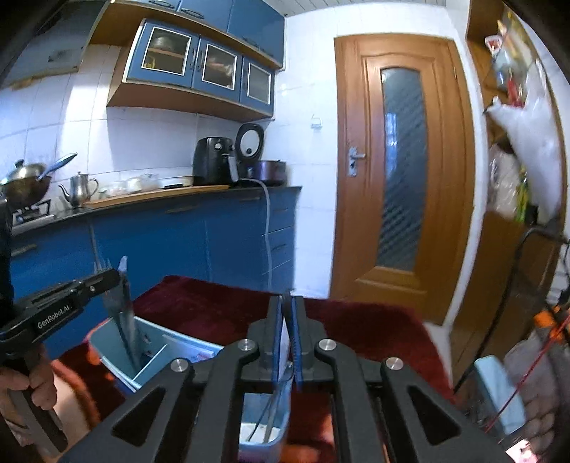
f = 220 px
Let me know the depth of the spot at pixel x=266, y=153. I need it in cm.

Around 150.6 cm.

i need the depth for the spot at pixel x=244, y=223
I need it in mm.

Close to 1081 mm.

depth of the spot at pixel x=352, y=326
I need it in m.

It's roughly 0.343 m from the lens.

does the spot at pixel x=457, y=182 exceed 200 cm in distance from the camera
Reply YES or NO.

NO

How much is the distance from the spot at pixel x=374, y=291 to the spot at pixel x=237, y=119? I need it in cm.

It's about 153.6 cm.

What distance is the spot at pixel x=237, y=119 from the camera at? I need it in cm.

Depth: 138.6 cm.

